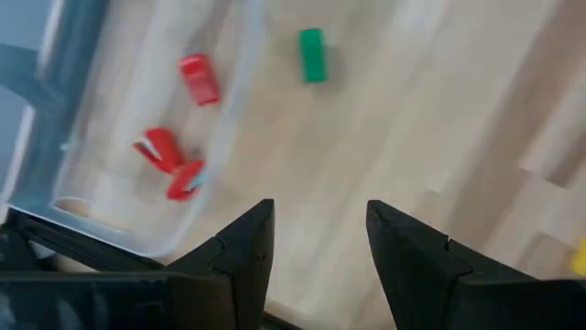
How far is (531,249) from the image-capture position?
25.2cm

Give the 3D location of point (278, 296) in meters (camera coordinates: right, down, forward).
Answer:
(-0.015, 0.120, 0.275)

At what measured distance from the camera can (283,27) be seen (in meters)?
0.23

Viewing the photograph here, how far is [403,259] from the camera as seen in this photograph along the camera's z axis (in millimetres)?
77

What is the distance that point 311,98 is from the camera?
0.794 feet

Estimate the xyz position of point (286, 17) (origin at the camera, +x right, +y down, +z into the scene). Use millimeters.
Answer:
(-7, -118, 232)

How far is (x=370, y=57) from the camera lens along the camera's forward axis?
0.23 meters

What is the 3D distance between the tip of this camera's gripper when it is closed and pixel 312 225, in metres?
0.15

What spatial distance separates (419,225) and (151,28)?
25.4 centimetres

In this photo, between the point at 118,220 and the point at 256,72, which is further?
the point at 118,220

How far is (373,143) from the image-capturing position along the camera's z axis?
24.5 centimetres

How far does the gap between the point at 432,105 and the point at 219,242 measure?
22.0cm

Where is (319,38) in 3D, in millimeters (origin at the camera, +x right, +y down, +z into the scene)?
(18, -94, 217)

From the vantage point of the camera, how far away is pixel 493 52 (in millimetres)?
227

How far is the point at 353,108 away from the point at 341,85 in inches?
0.82

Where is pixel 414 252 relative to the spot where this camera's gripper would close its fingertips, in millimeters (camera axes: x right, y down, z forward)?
(19, 1, -38)

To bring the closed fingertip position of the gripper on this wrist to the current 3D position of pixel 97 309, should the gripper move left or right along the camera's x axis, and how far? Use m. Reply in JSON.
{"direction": "left", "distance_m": 0.034}

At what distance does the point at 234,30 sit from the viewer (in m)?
0.23

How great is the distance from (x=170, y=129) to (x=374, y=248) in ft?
0.70

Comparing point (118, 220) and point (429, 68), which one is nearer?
point (429, 68)

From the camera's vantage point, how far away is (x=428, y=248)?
0.07 metres

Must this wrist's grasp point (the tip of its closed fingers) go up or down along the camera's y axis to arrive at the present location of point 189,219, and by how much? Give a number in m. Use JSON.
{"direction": "down", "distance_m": 0.028}

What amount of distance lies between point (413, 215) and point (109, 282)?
0.25m

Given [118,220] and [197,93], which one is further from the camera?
[118,220]

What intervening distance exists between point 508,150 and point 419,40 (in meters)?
0.12
